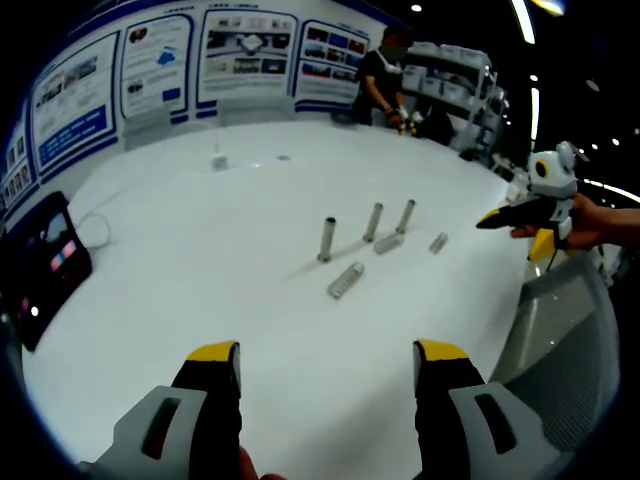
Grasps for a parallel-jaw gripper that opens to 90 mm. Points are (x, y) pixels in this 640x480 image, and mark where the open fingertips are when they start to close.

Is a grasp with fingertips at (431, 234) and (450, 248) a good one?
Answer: Yes

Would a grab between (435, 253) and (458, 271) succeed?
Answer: No

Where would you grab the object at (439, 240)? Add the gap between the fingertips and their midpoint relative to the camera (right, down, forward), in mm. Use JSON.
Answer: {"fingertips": [[429, 238], [447, 251]], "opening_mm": 38, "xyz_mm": [187, 0, 311]}

